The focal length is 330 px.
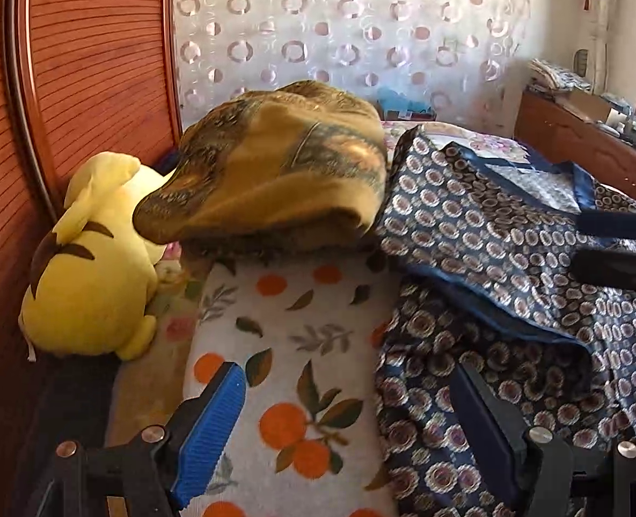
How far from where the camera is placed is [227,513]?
11.0 cm

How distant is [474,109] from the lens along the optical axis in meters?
1.835

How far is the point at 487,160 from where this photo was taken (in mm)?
412

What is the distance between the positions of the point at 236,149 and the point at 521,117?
2303 millimetres

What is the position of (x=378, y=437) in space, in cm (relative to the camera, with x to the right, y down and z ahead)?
(2.8, 8.5, 14.0)

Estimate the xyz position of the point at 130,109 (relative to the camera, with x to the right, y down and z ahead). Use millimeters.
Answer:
(-525, -418, 746)

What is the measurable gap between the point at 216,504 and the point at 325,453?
5.8cm

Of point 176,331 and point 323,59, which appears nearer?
point 176,331

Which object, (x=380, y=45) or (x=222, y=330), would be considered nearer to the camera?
(x=222, y=330)

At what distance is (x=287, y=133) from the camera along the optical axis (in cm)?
23.1

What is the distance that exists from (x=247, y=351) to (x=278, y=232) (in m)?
0.074

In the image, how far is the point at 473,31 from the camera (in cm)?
150.6

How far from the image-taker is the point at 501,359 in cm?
16.8

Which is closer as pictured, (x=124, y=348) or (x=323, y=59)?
(x=124, y=348)

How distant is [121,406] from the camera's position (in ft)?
1.188

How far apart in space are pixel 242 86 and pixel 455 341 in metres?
2.025

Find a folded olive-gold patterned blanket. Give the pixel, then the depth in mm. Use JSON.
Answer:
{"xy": [275, 176], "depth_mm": 201}

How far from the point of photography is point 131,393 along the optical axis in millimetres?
380
